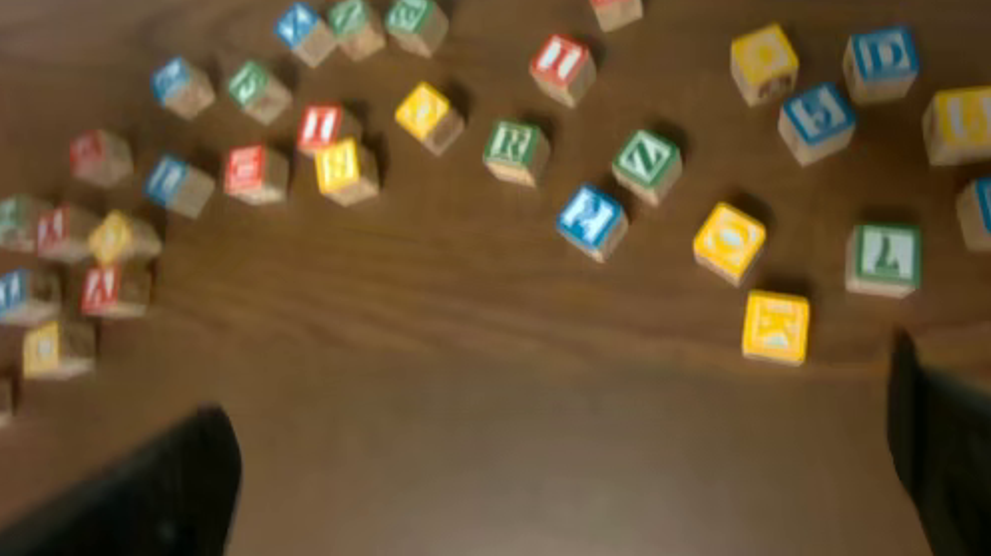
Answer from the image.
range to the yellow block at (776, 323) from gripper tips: 268 millimetres.
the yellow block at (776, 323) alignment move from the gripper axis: Right by 119 millimetres; down by 126 millimetres.
